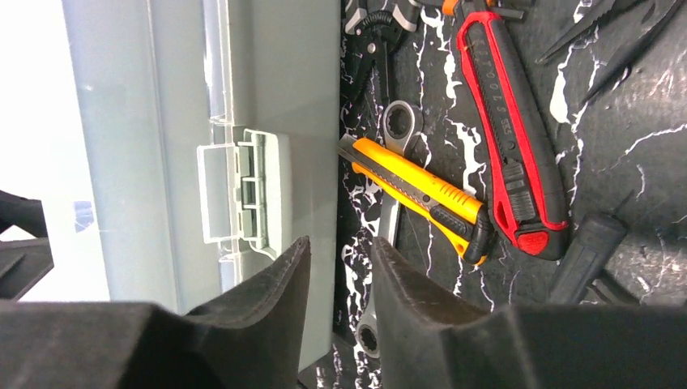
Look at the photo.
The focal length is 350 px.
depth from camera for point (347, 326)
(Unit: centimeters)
Approximately 36.8cm

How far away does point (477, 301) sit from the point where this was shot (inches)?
Approximately 9.7in

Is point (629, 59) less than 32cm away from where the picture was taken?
Yes

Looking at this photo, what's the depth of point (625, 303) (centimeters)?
Approximately 17.5cm

